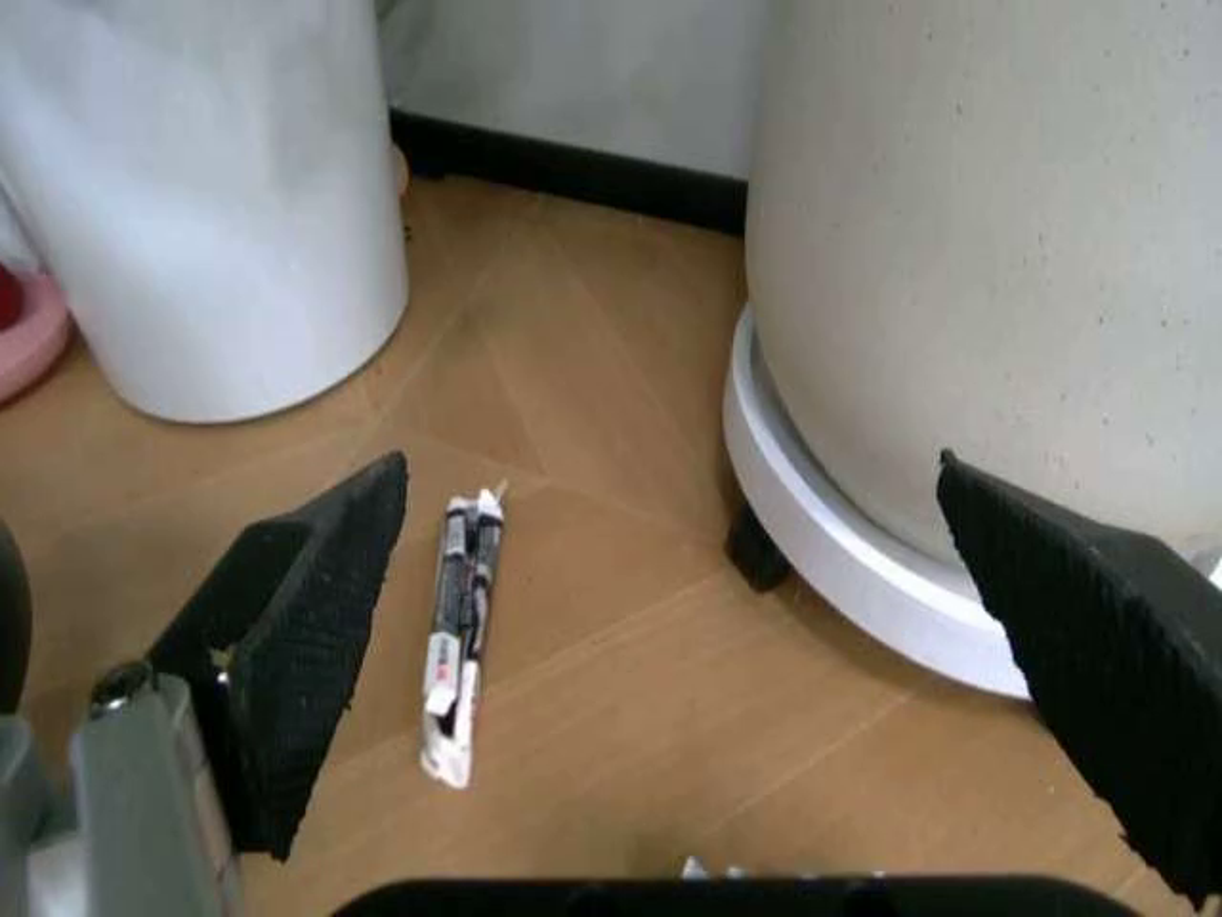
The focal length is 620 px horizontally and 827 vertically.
For the wrapper at [459, 631], the width is 4 centimeters.
The wrapper at [459, 631] lies at roughly 47 centimeters from the camera.
